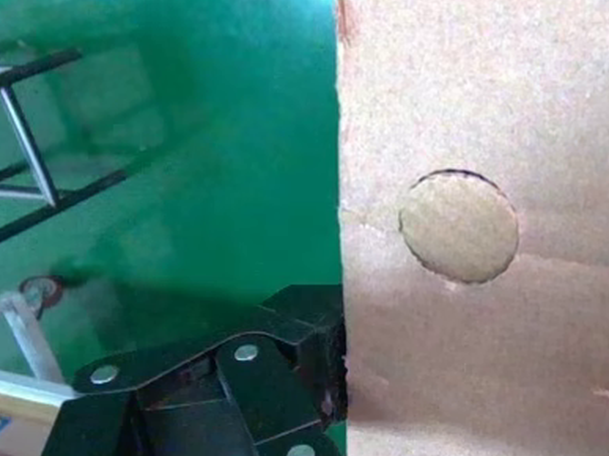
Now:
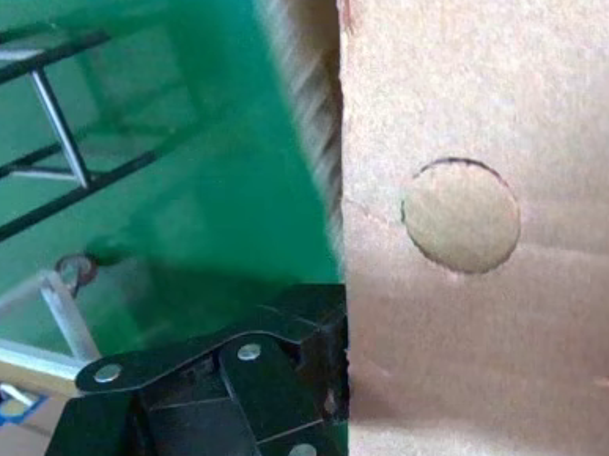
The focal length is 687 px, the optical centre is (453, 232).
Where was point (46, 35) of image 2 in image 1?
[14, 53]
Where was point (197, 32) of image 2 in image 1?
[169, 51]
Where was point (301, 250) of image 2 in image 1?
[274, 271]
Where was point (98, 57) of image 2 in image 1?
[67, 75]
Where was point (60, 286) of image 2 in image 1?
[24, 308]
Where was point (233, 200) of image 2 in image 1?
[204, 219]
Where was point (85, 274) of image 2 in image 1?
[50, 295]
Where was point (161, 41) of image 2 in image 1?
[132, 60]
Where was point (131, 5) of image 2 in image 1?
[102, 24]
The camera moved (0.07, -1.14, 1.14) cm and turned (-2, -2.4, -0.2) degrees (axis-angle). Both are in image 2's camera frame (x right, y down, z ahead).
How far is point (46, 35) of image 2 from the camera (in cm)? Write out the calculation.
Match in image 1: (14, 53)
Lens distortion: small
Without the rotation = (14, 53) rotated by (2, 2.4, 0.2) degrees = (50, 31)
Shift in x = 50 - 46 = 4 px, too small to triangulate
Estimated depth ~ 139.7 cm
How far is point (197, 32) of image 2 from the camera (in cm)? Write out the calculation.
Match in image 1: (169, 51)
Lens distortion: small
Without the rotation = (169, 51) rotated by (2, 2.4, 0.2) degrees = (200, 27)
Shift in y = 27 - 32 = -5 px, too small to triangulate
Estimated depth ~ 124.7 cm
